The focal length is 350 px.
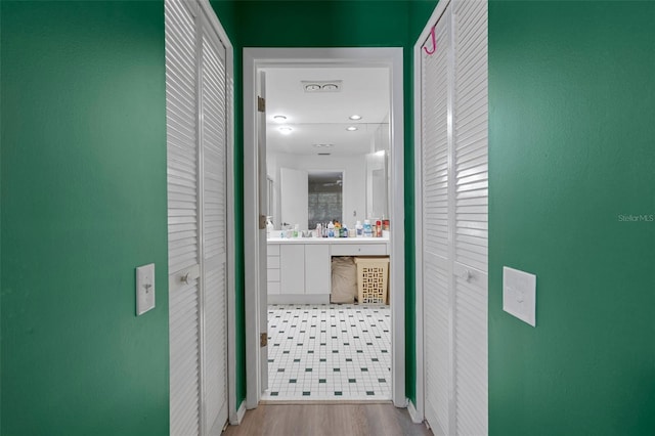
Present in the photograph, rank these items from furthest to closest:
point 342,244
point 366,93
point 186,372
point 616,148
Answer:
point 342,244
point 366,93
point 186,372
point 616,148

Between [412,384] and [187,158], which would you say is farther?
[412,384]

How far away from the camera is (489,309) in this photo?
3.50 ft

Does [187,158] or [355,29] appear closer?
[187,158]

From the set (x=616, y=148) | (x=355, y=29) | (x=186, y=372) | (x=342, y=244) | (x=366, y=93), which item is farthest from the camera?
(x=342, y=244)

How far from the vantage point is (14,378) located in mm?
515

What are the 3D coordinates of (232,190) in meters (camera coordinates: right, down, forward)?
(-0.49, -0.14, 1.82)

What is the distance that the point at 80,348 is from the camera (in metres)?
0.66

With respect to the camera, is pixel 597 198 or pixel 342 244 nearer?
pixel 597 198

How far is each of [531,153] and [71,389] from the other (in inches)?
42.1

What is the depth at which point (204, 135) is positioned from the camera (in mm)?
1478

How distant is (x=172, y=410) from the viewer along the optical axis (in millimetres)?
1125

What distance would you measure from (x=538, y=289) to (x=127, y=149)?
1009 mm

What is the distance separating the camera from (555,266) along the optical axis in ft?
2.40

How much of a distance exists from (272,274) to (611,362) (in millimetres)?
3838

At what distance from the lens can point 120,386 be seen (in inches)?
31.2

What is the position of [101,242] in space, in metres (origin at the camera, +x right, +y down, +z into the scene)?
(-0.47, 0.05, 0.73)

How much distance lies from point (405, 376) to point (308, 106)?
272 centimetres

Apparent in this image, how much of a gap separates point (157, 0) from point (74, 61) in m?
0.48

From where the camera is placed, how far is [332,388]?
2.23m

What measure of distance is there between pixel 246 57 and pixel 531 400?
6.43 feet

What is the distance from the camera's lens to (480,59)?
1158mm

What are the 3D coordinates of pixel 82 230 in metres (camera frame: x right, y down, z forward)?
(-0.47, 0.02, 0.66)
